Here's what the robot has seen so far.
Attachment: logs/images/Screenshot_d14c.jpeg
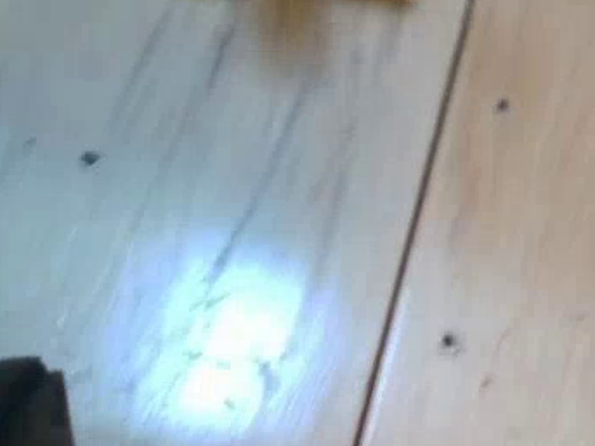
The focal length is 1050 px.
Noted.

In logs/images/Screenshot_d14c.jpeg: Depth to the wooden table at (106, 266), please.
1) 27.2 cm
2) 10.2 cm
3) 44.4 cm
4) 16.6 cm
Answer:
1) 27.2 cm
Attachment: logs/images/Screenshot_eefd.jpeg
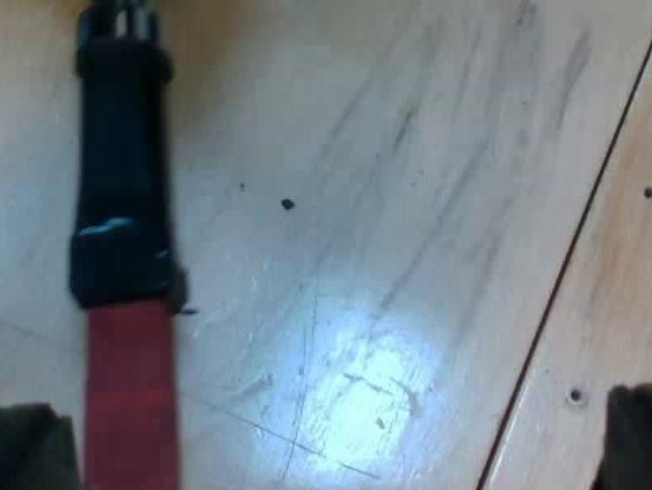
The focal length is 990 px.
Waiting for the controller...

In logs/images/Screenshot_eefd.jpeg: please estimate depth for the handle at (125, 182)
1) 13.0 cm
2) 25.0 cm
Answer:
2) 25.0 cm
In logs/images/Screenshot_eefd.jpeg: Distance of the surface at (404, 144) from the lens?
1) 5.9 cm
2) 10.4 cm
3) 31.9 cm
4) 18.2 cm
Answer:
3) 31.9 cm
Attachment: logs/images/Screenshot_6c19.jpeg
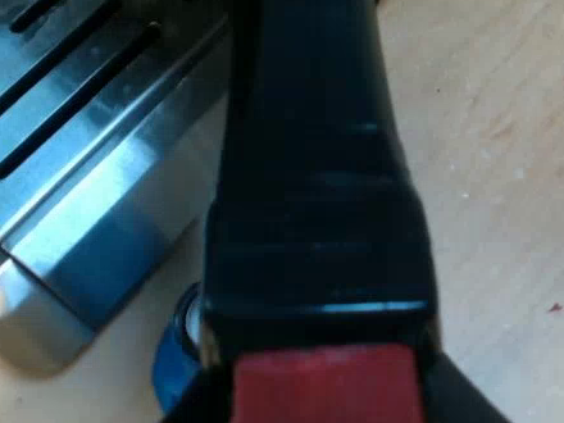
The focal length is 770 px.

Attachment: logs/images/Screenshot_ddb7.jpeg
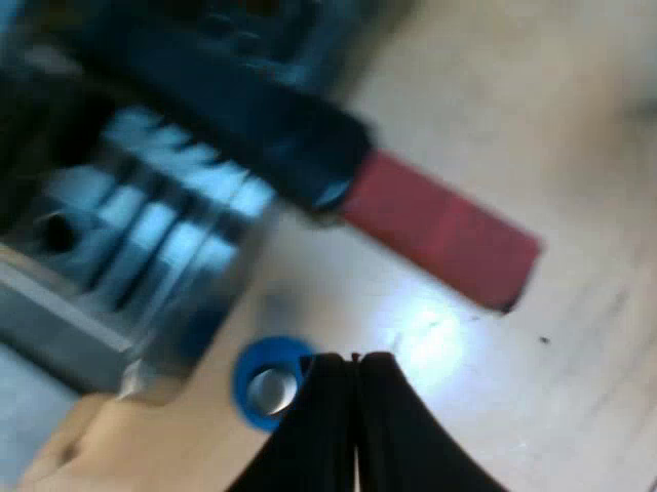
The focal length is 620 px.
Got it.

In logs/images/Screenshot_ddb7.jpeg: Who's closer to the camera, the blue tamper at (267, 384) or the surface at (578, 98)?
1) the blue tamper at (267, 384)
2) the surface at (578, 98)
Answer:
1) the blue tamper at (267, 384)
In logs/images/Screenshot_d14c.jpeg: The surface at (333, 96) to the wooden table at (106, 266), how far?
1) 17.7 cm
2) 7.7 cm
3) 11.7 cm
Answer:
2) 7.7 cm
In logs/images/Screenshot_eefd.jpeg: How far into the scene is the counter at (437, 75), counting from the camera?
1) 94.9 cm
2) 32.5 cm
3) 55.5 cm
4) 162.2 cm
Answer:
2) 32.5 cm
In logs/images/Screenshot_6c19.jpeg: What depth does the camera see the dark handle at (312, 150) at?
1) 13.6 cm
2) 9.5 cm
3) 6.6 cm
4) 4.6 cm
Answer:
2) 9.5 cm
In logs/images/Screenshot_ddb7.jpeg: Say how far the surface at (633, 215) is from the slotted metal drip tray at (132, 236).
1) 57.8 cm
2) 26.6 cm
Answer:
2) 26.6 cm
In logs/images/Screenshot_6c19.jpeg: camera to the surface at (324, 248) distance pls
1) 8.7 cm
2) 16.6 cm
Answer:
1) 8.7 cm
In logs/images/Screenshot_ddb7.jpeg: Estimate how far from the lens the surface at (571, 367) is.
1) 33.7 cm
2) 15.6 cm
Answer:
1) 33.7 cm
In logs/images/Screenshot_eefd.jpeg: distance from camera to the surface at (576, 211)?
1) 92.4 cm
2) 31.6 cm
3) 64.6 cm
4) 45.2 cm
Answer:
2) 31.6 cm
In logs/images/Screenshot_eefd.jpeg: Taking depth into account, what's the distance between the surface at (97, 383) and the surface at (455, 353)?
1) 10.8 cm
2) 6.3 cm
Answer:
1) 10.8 cm
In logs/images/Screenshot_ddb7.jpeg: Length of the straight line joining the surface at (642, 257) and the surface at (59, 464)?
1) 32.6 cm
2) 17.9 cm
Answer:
1) 32.6 cm
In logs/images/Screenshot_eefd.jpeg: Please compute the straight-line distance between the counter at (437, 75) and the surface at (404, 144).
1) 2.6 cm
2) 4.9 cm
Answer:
1) 2.6 cm
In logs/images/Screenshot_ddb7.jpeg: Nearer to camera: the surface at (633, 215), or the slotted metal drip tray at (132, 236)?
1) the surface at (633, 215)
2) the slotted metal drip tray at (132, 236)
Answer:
2) the slotted metal drip tray at (132, 236)
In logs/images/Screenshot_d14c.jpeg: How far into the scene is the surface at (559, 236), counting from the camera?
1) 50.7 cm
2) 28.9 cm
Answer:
2) 28.9 cm
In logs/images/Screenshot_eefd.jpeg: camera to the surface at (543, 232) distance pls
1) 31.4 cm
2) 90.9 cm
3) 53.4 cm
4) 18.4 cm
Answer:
1) 31.4 cm
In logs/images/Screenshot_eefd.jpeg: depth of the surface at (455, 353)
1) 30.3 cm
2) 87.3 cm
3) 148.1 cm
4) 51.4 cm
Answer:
1) 30.3 cm
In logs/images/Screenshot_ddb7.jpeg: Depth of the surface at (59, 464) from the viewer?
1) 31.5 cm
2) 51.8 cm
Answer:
1) 31.5 cm
